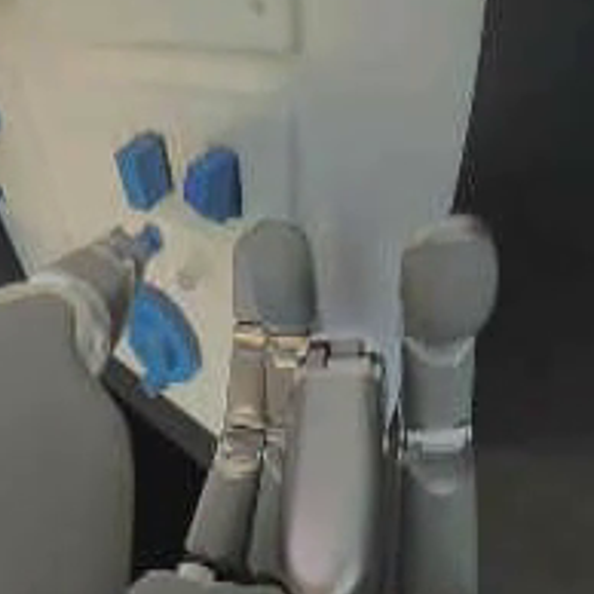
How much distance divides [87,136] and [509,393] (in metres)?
0.204

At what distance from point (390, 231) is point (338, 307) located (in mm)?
36

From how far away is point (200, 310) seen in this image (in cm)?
20.8

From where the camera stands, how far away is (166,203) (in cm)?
17.5

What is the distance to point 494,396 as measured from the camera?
15.0 centimetres

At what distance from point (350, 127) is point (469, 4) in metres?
0.045

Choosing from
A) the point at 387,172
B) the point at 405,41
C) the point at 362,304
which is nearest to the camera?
the point at 405,41

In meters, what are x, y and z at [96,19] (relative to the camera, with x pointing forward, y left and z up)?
(0.139, 0.073, 0.091)

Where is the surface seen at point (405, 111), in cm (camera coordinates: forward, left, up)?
(11.6, -3.2, 4.1)

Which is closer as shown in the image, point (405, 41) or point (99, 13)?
point (405, 41)

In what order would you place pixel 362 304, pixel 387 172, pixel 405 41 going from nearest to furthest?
1. pixel 405 41
2. pixel 387 172
3. pixel 362 304

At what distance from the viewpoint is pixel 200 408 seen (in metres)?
0.265

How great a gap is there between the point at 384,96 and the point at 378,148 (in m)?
0.013

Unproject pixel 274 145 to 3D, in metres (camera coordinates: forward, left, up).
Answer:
(0.139, 0.007, 0.041)

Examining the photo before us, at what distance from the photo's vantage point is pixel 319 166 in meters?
0.137

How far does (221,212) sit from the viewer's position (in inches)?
5.67

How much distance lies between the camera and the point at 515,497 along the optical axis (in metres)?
0.165

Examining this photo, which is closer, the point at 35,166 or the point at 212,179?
the point at 212,179

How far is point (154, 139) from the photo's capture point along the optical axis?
0.154m

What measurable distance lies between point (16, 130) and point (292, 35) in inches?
7.57

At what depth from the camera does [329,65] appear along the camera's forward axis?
0.119 meters

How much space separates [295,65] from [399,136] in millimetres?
35

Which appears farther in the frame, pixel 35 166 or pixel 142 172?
pixel 35 166
